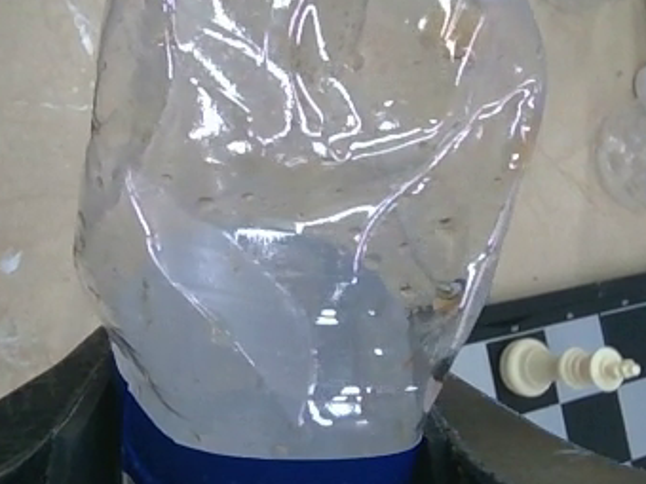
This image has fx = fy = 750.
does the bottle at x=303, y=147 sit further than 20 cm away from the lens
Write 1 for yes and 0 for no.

0

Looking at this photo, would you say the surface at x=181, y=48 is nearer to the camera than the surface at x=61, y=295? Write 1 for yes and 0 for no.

1

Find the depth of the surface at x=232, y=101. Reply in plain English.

Estimated at 6.9 cm.

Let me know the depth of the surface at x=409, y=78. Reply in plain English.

Its depth is about 7.4 cm.

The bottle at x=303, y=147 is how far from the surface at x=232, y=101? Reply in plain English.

Somewhere around 0.8 cm.

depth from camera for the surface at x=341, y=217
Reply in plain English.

The surface at x=341, y=217 sits about 7.2 cm away.

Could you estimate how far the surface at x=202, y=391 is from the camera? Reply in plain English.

Roughly 7.5 cm.

